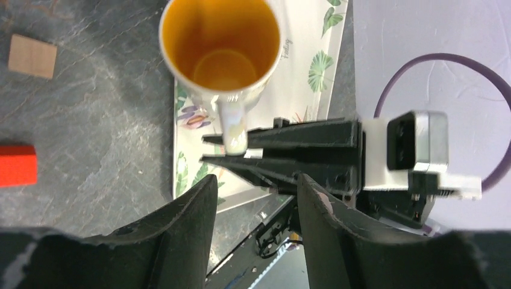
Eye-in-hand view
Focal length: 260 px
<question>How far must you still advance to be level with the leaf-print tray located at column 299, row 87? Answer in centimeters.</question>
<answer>26.9 cm</answer>
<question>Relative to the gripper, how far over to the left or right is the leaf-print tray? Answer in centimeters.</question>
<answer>Right 7.0 cm</answer>
